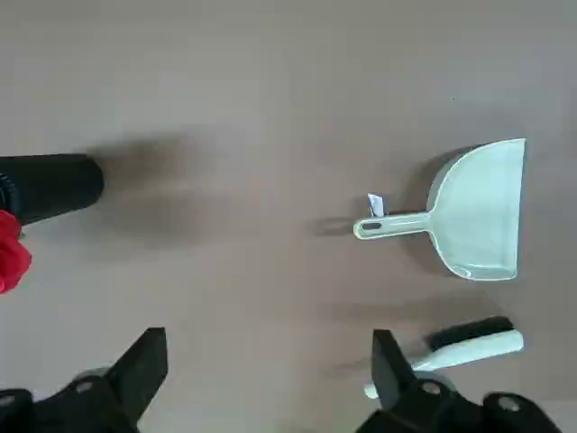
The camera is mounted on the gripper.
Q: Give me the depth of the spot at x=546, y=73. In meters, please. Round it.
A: 0.54m
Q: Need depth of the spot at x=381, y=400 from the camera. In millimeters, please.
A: 129mm
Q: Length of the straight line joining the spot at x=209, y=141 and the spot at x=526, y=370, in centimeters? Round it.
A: 71cm
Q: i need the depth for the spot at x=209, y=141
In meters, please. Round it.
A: 0.59m
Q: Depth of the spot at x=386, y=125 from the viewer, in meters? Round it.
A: 0.57m
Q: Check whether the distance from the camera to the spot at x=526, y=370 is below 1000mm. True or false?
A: true
